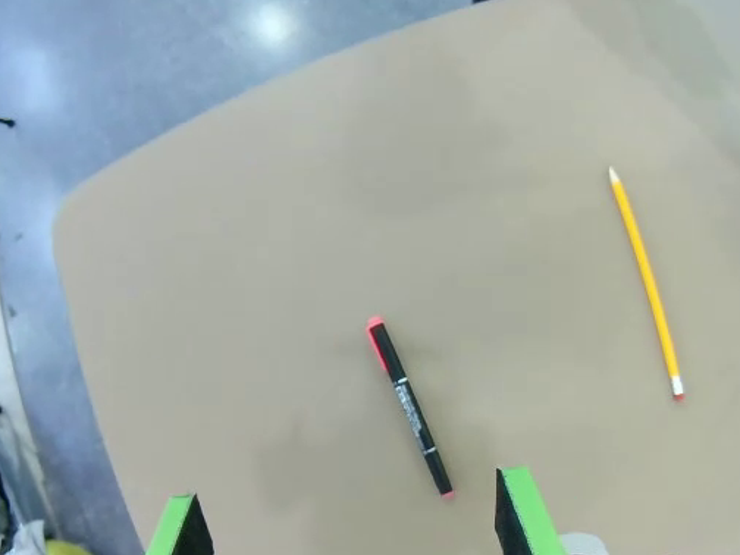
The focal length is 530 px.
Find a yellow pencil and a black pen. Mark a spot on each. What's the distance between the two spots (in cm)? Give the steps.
Yellow pencil: at (614, 179), depth ~ 36.1 cm
Black pen: at (379, 335), depth ~ 37.4 cm
Offset in the image plane ~ 22.0 cm
Depth offset = 37.4 - 36.1 = 1.3 cm
Distance = sqrt(offset in the image plane**2 + depth offset**2) = sqrt(22.0**2 + 1.3**2) = 22.0 cm
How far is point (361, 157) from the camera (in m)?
0.399
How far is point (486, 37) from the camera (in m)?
0.391
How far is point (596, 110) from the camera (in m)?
0.371
